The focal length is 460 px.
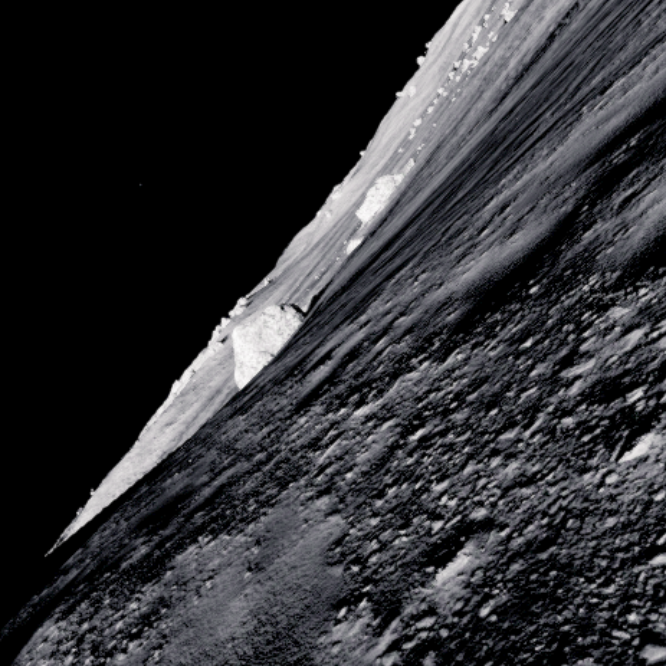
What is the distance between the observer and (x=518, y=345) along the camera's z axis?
6.90 ft

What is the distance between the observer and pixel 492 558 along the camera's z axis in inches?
50.7

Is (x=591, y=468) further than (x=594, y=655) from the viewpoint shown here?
Yes

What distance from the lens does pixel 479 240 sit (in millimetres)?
4041

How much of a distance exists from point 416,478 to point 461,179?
35.0 feet

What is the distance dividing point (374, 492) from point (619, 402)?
108 cm

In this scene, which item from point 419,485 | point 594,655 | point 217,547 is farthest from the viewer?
point 217,547

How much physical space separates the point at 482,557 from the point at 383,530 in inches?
21.8

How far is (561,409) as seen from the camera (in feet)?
5.04

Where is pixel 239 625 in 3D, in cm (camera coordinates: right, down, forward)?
(-40, 121, 198)

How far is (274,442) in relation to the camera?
13.7 ft

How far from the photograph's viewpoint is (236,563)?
2.49 meters

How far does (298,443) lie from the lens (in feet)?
11.7

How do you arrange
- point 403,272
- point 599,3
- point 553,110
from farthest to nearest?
1. point 599,3
2. point 553,110
3. point 403,272

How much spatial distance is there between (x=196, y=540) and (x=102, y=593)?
1.33 m

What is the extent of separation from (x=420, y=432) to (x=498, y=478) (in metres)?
0.69

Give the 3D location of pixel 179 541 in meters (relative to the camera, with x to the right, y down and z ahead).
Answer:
(-1.23, 1.63, 3.63)

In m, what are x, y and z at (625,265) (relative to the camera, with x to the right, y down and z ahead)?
(1.12, -0.27, 1.90)

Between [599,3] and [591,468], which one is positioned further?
[599,3]

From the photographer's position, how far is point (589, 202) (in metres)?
2.79

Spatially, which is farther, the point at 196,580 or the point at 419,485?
the point at 196,580

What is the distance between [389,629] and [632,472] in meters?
0.75

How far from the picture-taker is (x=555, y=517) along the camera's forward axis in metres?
1.23
